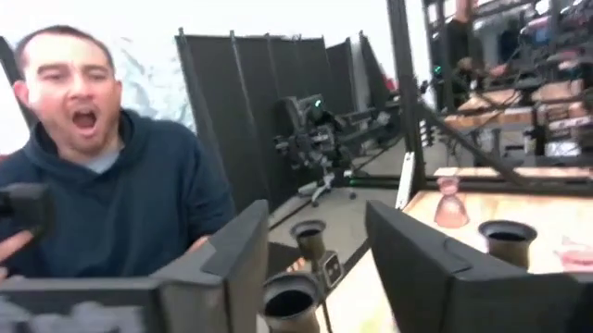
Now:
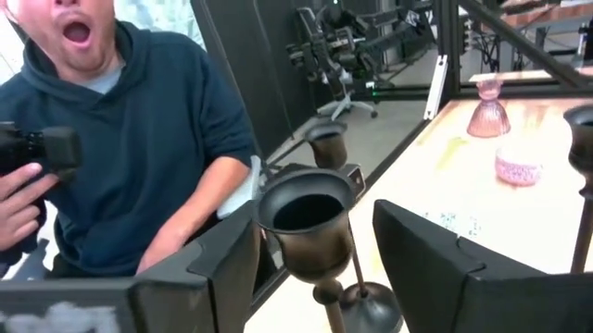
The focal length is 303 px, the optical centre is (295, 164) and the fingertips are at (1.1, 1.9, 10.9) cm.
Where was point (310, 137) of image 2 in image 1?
[296, 233]
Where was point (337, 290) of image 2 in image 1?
out of view
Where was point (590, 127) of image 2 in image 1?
[503, 240]
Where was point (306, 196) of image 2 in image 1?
[287, 291]
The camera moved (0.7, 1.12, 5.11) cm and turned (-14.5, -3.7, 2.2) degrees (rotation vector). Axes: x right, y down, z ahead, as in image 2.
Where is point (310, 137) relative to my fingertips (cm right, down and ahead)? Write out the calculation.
In image 1: (296, 233)
Lens distortion: small
Corrected for the turn = (296, 233) rotated by (14.5, 3.7, -2.2) degrees = (317, 155)
Disparity in y = 155 - 137 = 18 px
Pixels from centre = 155 - 164 = -9 px
Depth = (focal length · move down - pixels from centre · move ahead) / disparity = (303 · 1.12 - (-9) · 5.11) / 18 = (339.36 - (-45.99)) / 18 = 385.35 / 18 = 21.4 cm
Right of the camera = (x - centre x) · depth / focal length = (310 - 295) · 21.4 / 303 = 1.1 cm
Down from the camera = (y - centre y) · depth / focal length = (137 - 164) · 21.4 / 303 = -1.9 cm
From the fingertips = (right, down, depth) - fingertips = (1.1, -1.9, 21.4) - (1.1, 1.9, 10.9) = (0.0, -3.8, 10.5) cm
If I closed now, would that point be between the fingertips? no
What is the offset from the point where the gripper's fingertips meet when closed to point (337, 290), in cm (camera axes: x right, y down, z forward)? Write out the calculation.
In image 1: out of view, so can't triangulate
Depth by eye ≈ 12.3 cm
Right of the camera = (x - centre x) · depth / focal length = (337 - 295) · 12.3 / 303 = 1.7 cm
Down from the camera = (y - centre y) · depth / focal length = (290 - 164) · 12.3 / 303 = 5.1 cm
From the fingertips = (right, down, depth) - fingertips = (1.7, 5.1, 12.3) - (1.1, 1.9, 10.9) = (0.6, 3.2, 1.4) cm
If I closed now, would that point be between the fingertips? no
